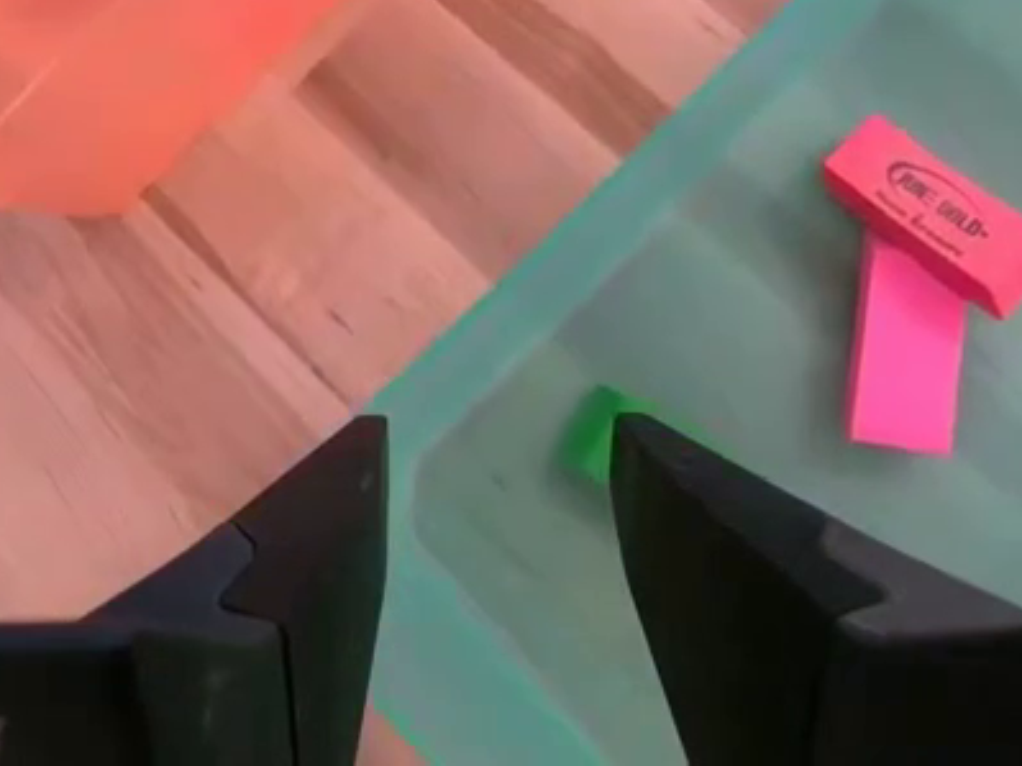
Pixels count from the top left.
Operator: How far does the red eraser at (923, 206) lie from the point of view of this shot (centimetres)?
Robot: 18 cm.
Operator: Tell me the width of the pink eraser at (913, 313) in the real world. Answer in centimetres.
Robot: 2 cm.
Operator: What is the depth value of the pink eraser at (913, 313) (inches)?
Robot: 7 in.
